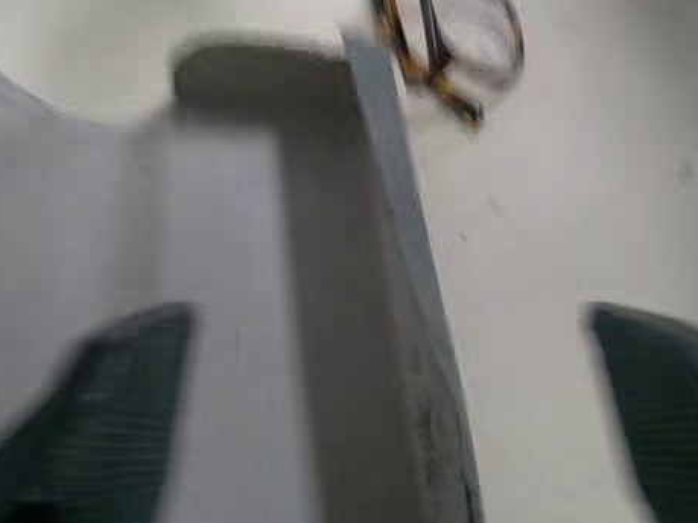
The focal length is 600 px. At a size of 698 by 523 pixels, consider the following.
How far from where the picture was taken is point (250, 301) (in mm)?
139

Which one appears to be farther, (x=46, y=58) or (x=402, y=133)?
(x=46, y=58)

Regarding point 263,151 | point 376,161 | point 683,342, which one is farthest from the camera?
point 263,151

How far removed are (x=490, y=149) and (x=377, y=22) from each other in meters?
0.059

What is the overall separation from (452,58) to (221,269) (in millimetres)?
101

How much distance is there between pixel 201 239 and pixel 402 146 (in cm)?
5.5

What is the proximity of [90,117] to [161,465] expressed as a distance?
4.41 inches

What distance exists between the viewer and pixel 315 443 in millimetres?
124

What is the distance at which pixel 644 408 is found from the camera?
86mm

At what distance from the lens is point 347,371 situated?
133 millimetres

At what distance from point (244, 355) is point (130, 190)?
5.4cm

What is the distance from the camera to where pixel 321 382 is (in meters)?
0.131

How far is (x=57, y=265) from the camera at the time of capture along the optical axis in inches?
5.48

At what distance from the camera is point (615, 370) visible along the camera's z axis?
9.6 centimetres

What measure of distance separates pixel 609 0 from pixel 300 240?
14.6 cm

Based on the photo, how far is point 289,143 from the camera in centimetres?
16.4

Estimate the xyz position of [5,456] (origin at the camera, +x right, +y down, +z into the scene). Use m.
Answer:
(-0.035, 0.020, 0.060)

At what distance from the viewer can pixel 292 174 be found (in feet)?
0.520

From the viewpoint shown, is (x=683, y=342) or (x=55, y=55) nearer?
(x=683, y=342)

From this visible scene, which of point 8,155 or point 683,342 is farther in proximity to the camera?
point 8,155

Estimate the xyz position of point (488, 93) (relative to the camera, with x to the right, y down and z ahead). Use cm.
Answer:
(4.2, -5.0, 18.3)

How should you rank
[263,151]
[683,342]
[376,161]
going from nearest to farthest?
[683,342] → [376,161] → [263,151]

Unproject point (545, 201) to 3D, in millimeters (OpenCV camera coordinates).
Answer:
(53, -16, 164)
